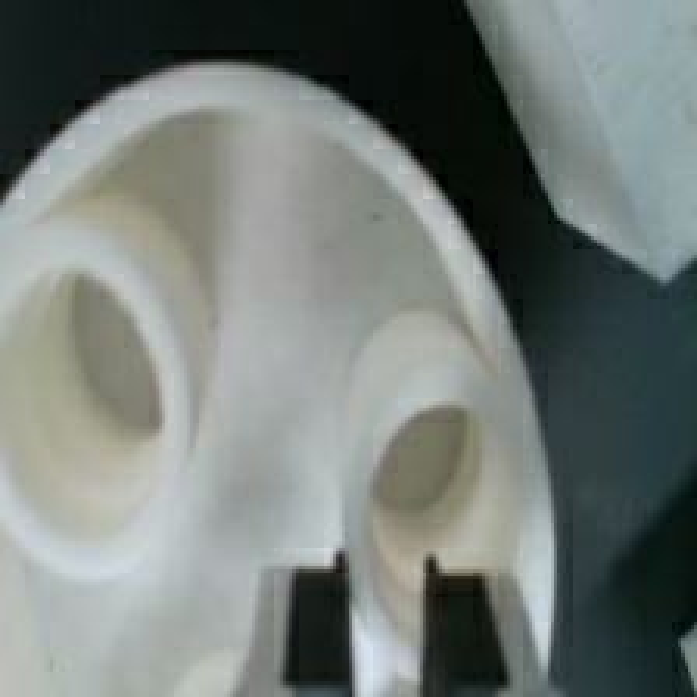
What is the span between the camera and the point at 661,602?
0.12 meters

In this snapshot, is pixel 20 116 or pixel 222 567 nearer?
pixel 20 116

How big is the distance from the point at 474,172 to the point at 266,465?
0.196 ft

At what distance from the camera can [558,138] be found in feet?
0.27

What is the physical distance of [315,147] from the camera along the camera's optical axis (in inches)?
4.07

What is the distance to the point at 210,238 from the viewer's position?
107 mm

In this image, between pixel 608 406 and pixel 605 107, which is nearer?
pixel 605 107

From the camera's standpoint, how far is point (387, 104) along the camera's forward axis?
99 millimetres

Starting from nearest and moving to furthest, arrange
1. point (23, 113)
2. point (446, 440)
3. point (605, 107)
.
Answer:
point (605, 107)
point (23, 113)
point (446, 440)

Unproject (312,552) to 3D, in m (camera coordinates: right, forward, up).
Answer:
(-0.010, 0.119, -0.028)

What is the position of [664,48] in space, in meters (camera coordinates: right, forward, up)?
(0.040, 0.064, 0.022)

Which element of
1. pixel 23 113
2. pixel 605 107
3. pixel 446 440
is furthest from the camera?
pixel 446 440

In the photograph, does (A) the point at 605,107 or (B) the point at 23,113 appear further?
(B) the point at 23,113

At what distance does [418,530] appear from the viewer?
117mm

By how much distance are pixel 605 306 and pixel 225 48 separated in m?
0.09

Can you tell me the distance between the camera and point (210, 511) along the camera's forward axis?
0.12 m

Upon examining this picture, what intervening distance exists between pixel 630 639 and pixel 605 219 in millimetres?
73

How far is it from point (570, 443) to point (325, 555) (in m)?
0.06

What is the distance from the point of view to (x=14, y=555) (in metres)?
0.11

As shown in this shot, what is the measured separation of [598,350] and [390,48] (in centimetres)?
5.9

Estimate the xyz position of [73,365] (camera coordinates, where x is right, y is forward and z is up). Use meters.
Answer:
(-0.061, 0.107, -0.003)

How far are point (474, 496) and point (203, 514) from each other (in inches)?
2.49

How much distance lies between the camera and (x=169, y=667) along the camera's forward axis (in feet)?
0.39
